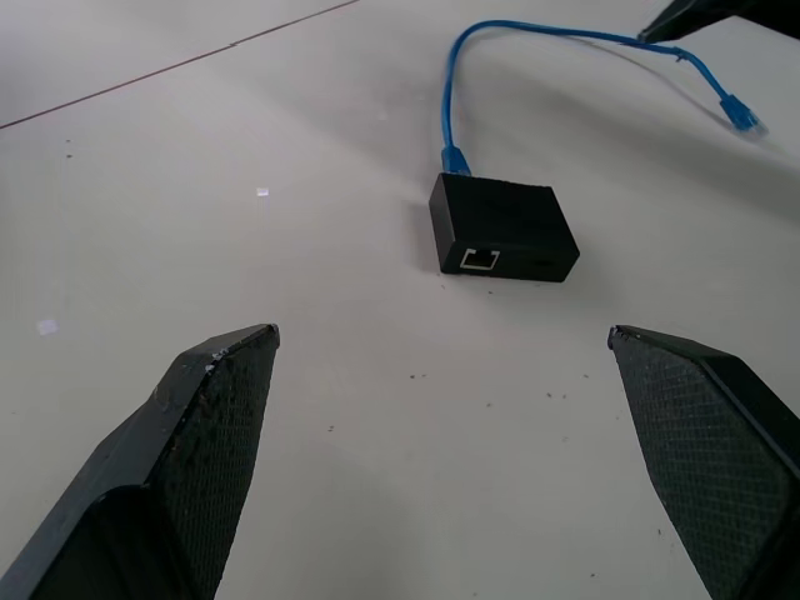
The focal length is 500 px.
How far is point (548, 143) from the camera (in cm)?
24.5
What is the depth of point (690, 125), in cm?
29.2
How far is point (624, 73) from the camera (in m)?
0.318
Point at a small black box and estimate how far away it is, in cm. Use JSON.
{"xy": [495, 228], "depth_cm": 18.0}
